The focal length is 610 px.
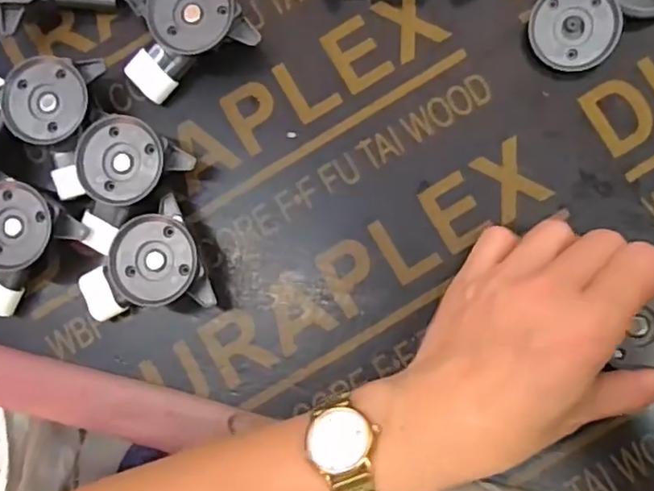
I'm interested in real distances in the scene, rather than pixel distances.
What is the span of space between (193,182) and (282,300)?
7.8cm

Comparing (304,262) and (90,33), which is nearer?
(304,262)

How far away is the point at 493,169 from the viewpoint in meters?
0.311

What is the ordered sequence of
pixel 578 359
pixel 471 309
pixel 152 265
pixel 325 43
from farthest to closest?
pixel 325 43, pixel 152 265, pixel 471 309, pixel 578 359

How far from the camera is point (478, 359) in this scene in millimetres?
239

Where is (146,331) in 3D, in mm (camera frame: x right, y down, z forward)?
(-93, 46, 315)

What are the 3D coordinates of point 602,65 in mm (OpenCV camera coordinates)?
(140, -91, 312)

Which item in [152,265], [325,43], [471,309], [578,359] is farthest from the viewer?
[325,43]

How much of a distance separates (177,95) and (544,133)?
0.630 feet

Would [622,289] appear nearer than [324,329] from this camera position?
Yes

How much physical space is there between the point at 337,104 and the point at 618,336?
0.179m

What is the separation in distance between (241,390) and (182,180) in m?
0.113

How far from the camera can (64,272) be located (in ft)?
1.062

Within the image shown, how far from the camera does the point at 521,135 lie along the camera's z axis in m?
0.311

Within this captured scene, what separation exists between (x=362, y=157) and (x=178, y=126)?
0.326 feet

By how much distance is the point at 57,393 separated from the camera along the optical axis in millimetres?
307

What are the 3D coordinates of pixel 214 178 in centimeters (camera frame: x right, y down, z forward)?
(-5.9, -3.5, 32.6)

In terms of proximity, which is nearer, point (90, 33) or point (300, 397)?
point (300, 397)

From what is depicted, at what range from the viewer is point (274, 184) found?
31.9cm

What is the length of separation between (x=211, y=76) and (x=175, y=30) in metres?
0.031

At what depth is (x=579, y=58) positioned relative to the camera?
309mm

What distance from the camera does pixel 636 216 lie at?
0.300 meters

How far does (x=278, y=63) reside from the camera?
32.9 centimetres
